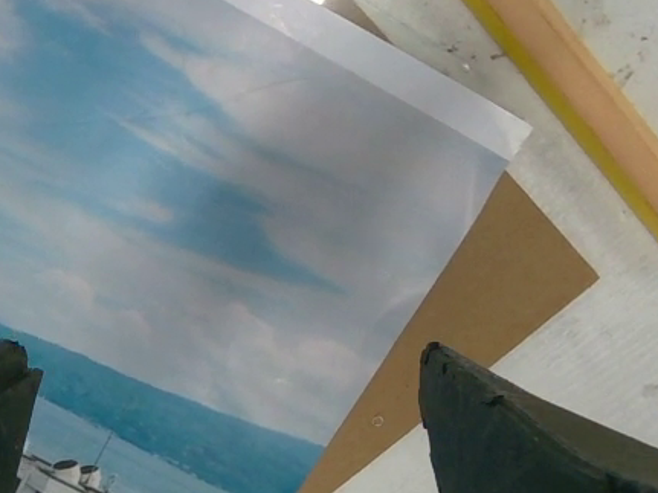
**Question:** How far off is point (55, 347) from whoever took this picture?
Options: 58 cm | 26 cm | 39 cm | 18 cm
**Answer:** 26 cm

**Question:** At what distance from the camera does point (461, 28) appear?
Options: 15 cm | 25 cm | 9 cm | 6 cm
**Answer:** 25 cm

**Question:** Let me know the depth of point (304, 157).
Options: 50 cm | 25 cm | 101 cm
**Answer:** 25 cm

